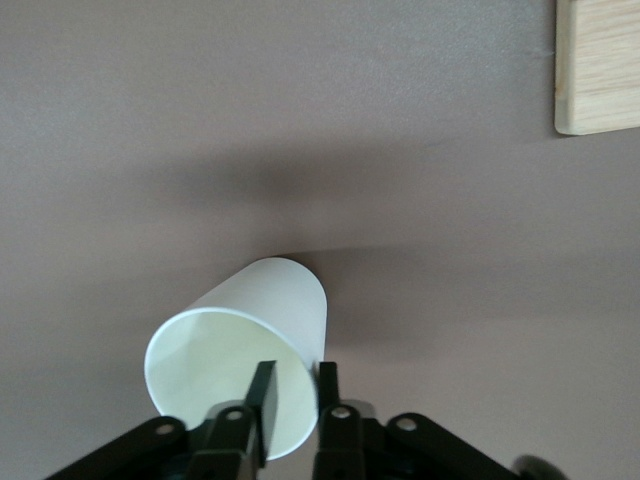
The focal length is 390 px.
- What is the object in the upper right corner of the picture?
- It is a flat, pale object with a wood-grain surface and a rounded corner, only partly in view.
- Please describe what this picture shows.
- The picture shows a black gripper at a white cup on a plain greyish surface, with part of a pale wood-grain object in a corner of the view.
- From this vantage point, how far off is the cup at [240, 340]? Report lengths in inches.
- Close to 8.3in.
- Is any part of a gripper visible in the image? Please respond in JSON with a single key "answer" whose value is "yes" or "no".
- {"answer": "yes"}
